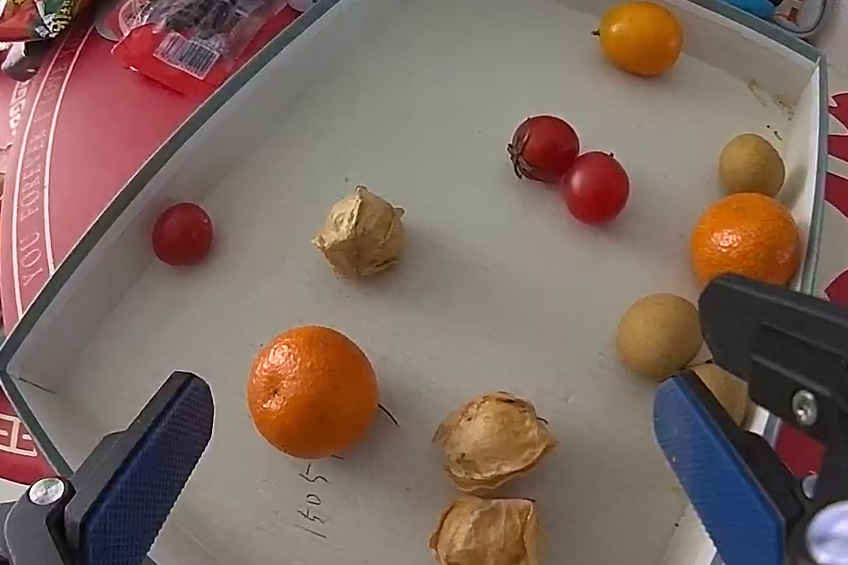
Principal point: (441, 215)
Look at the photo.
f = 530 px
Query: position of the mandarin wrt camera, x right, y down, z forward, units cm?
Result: [-3.0, 4.0, 12.4]
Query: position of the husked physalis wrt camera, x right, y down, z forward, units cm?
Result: [-2.2, 0.2, 15.4]
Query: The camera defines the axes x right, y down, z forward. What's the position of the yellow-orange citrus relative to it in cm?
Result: [8.7, -7.9, 19.9]
